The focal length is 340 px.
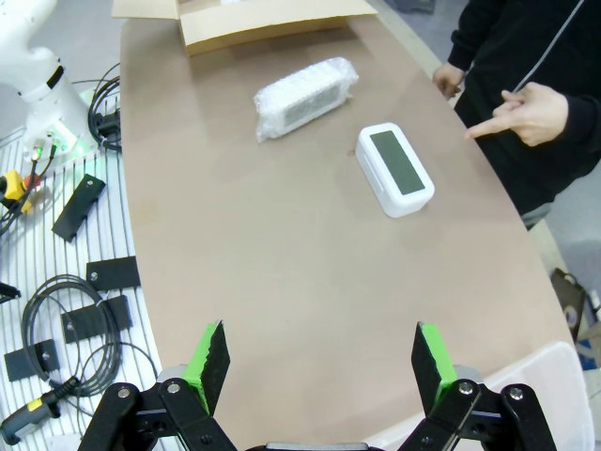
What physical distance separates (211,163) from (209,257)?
152 mm

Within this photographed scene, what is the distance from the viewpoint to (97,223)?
0.616m

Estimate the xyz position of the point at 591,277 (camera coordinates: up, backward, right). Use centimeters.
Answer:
(-25.8, -144.9, 168.4)

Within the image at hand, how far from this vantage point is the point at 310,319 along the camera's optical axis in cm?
42.8

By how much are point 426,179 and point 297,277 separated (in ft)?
0.750

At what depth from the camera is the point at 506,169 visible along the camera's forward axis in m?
0.592

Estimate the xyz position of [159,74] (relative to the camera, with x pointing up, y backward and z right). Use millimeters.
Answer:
(312, -584, -280)

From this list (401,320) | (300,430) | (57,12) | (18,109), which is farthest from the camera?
(57,12)

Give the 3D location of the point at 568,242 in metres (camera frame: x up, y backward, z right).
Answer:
(-0.056, -1.527, 1.534)

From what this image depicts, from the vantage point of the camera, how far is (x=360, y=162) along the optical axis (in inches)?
20.33

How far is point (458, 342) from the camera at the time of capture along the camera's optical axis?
0.421 meters

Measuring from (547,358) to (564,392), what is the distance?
7.8cm

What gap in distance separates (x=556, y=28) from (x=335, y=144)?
44.5 cm

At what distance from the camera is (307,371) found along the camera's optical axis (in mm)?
403

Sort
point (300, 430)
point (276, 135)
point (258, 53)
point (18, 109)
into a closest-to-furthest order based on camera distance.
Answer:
point (300, 430), point (276, 135), point (258, 53), point (18, 109)

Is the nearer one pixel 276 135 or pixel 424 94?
pixel 276 135

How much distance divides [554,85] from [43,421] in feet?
3.647

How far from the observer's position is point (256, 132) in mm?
534

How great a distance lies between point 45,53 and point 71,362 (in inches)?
24.03

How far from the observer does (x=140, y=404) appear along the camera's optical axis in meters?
0.087

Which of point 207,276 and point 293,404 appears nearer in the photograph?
point 293,404

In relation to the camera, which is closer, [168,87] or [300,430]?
[300,430]

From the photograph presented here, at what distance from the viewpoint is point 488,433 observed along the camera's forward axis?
80 mm
